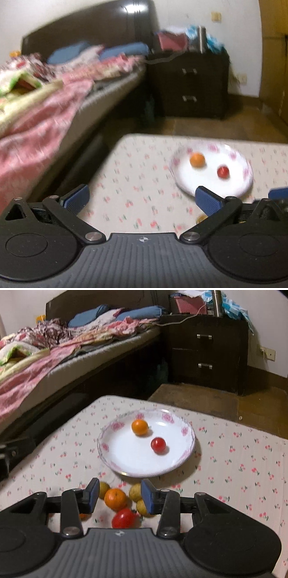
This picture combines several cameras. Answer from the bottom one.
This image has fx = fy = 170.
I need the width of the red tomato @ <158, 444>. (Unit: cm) 2.8
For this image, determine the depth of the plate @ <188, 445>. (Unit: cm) 27.7
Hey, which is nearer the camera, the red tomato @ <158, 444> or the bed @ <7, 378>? red tomato
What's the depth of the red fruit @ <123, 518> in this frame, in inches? 8.3
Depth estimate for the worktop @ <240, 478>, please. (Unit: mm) 226
